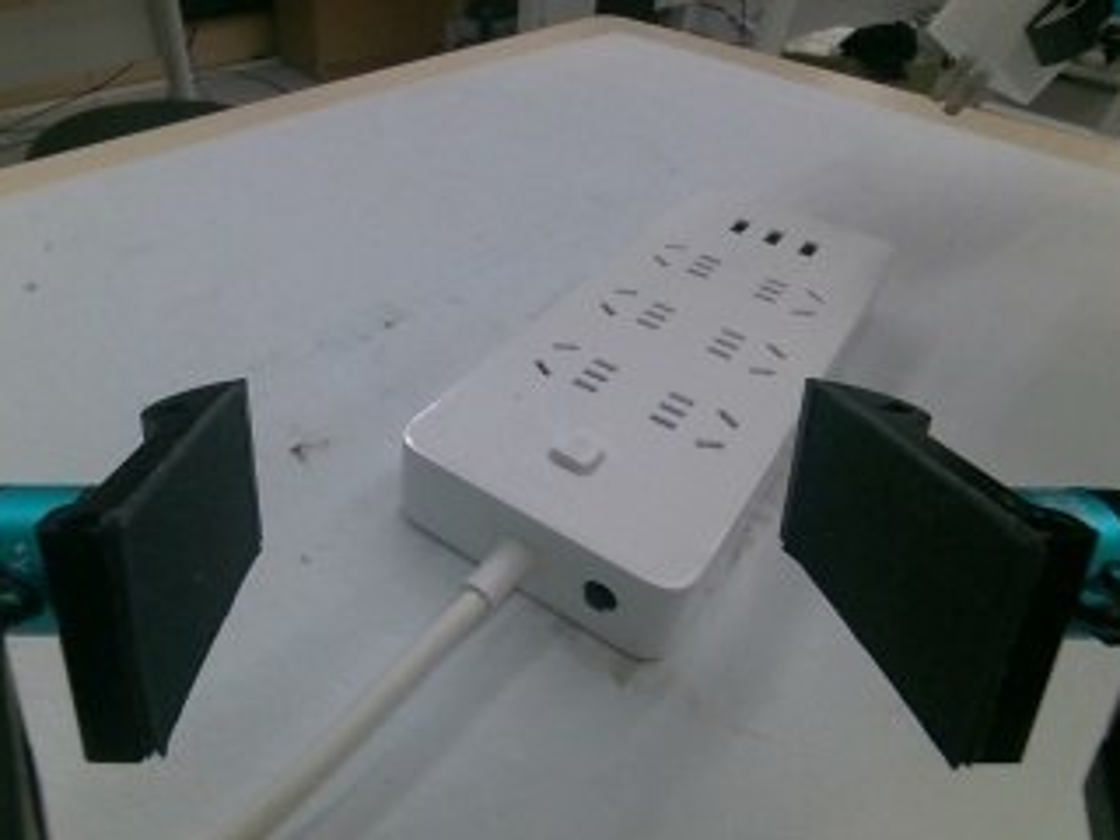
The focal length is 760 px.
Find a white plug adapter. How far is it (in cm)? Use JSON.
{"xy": [596, 449], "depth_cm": 20.1}
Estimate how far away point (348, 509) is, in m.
0.226
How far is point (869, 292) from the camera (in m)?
0.275
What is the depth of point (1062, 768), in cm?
17.5
